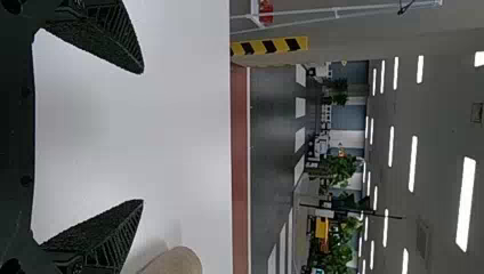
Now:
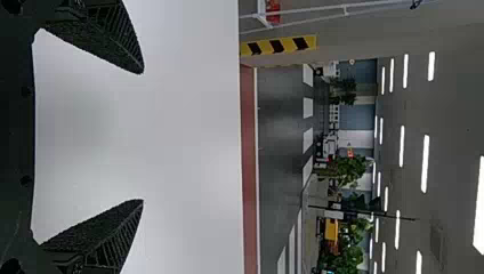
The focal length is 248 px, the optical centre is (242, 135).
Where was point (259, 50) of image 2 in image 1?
[252, 50]
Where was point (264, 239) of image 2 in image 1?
[255, 237]
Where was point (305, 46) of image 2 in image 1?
[297, 47]
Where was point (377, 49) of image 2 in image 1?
[368, 51]
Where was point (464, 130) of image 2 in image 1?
[449, 132]
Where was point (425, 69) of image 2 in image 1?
[414, 71]
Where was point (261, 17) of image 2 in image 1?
[254, 18]
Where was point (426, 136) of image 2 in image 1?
[414, 137]
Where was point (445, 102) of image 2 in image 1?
[433, 104]
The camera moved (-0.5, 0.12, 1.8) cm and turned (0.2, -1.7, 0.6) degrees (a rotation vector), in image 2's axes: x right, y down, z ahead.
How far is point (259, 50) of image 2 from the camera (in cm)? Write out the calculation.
Match in image 1: (252, 50)
Lens distortion: small
Without the rotation = (252, 50) rotated by (-0.2, 1.7, -0.6) degrees = (258, 51)
Parallax in x = 258 - 259 = -1 px, too small to triangulate
Depth ≈ 206.6 cm
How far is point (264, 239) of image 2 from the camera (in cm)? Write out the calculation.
Match in image 1: (255, 237)
Lens distortion: small
Without the rotation = (255, 237) rotated by (-0.2, 1.7, -0.6) degrees = (263, 238)
Parallax in x = 263 - 264 = -1 px, too small to triangulate
Depth ≈ 360.6 cm
